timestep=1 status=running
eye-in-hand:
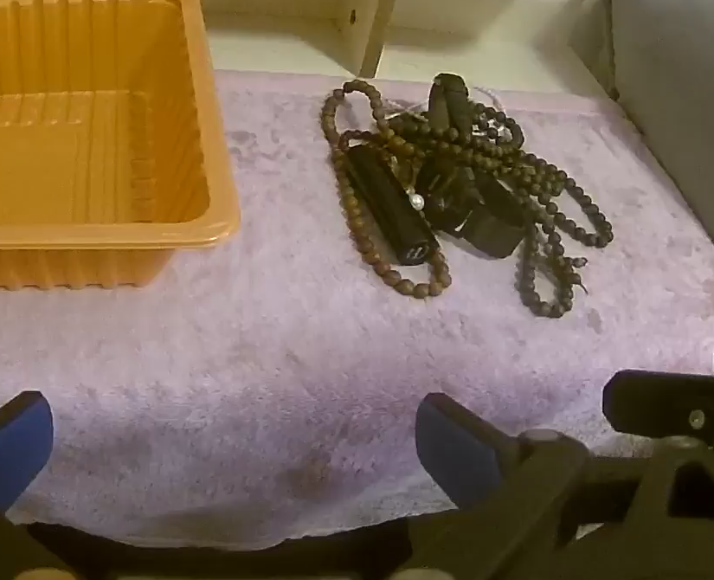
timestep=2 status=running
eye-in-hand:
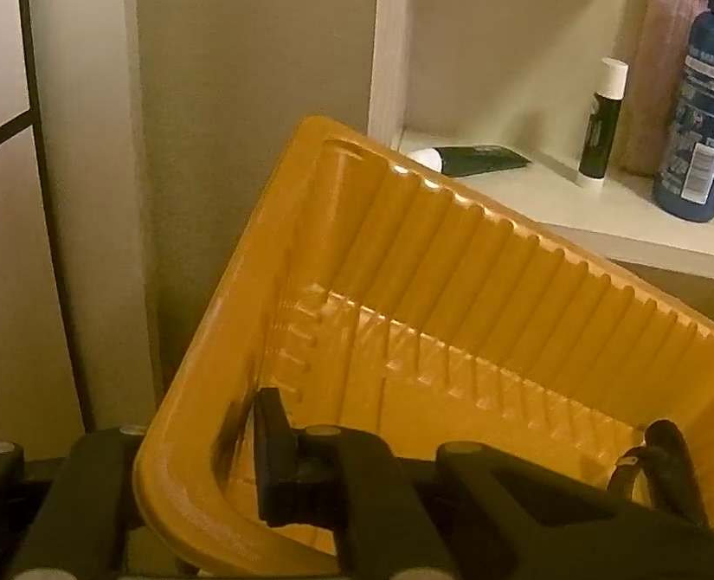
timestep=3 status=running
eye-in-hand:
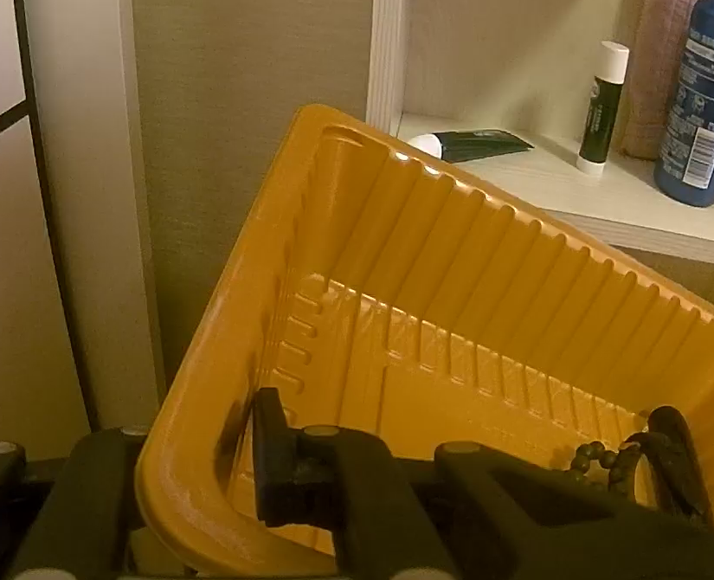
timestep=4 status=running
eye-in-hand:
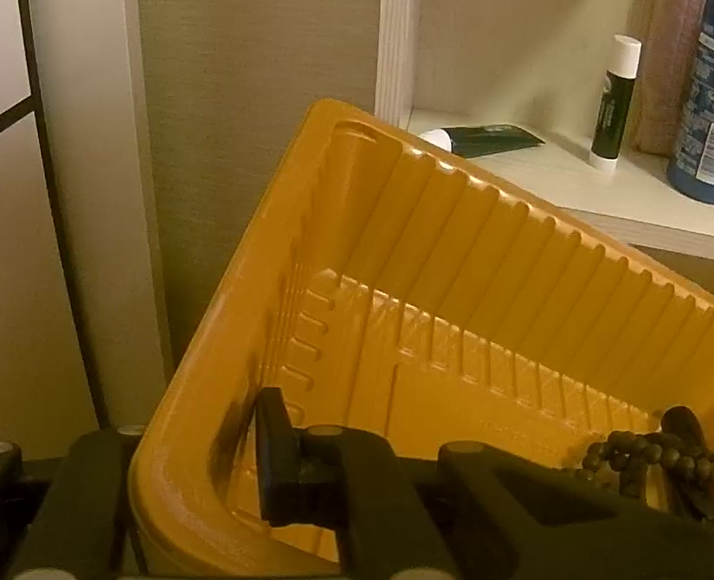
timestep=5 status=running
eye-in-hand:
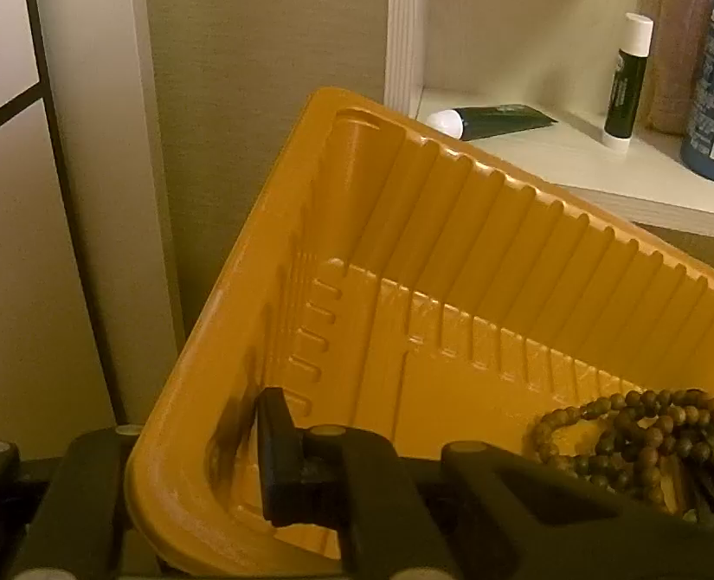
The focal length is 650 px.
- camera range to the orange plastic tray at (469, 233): 10.2 inches
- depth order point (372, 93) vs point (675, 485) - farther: Point (372, 93)
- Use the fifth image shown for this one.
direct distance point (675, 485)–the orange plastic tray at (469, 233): 5.7 inches
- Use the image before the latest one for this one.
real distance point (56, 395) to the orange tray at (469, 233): 13.2 inches
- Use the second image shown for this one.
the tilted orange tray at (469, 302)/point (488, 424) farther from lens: The tilted orange tray at (469, 302)
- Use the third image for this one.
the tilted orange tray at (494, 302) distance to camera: 11.6 inches
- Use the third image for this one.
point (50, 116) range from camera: 14.2 inches
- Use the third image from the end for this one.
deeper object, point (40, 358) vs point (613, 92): Point (40, 358)
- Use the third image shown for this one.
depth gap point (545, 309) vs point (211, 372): 6.9 inches
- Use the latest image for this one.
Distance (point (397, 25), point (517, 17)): 4.5 inches
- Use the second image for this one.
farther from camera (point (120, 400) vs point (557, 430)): Point (120, 400)
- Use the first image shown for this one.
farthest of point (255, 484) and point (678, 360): Point (678, 360)
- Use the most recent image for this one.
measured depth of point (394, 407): 8.7 inches
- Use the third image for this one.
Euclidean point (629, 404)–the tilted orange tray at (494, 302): 4.0 inches
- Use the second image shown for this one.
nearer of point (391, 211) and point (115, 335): Point (391, 211)
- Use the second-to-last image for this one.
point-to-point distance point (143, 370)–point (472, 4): 14.3 inches
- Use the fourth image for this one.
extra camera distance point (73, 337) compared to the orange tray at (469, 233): 7.2 inches
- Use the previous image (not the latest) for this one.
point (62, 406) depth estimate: 17.8 inches
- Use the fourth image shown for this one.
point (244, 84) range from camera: 15.3 inches
